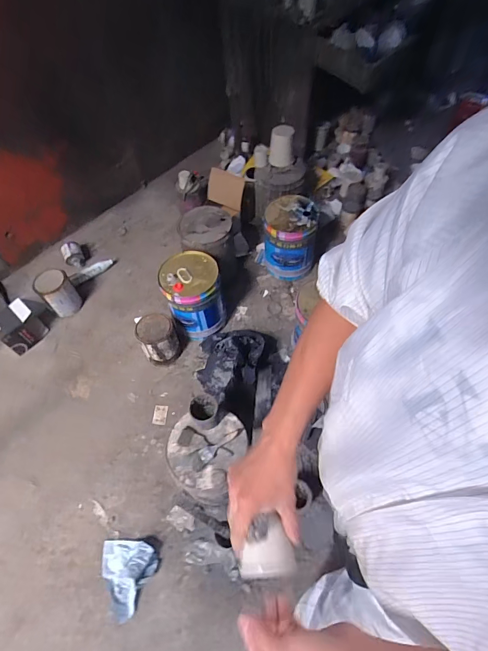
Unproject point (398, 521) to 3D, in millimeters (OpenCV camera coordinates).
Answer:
(149, 189, 359)

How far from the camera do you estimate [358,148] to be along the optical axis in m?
2.188

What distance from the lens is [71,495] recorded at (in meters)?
1.391

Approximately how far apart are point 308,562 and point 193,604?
15.79 inches

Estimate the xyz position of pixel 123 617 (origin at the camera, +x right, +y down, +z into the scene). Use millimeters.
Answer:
(-382, 929, 1183)

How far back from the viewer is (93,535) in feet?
4.343

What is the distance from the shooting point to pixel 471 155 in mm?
230

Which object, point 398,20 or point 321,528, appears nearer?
point 321,528

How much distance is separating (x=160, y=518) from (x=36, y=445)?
1.887ft

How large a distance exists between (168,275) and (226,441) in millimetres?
717

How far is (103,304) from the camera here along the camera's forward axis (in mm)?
1950

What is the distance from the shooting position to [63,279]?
5.693 ft

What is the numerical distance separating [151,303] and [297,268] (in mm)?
746

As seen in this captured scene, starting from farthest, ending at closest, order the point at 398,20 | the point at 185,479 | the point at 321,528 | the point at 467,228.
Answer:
the point at 398,20, the point at 321,528, the point at 185,479, the point at 467,228

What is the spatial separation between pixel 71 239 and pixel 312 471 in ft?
5.593

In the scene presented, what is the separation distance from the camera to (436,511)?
0.989ft

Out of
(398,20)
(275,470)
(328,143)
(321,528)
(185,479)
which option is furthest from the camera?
(328,143)

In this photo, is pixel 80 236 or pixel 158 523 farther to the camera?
pixel 80 236

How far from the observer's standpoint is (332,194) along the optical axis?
2.126 m

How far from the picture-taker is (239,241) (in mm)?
2017

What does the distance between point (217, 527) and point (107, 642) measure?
0.459m

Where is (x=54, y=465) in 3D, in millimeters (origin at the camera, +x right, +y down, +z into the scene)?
(-735, 543, 1442)

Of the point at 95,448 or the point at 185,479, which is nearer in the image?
the point at 185,479
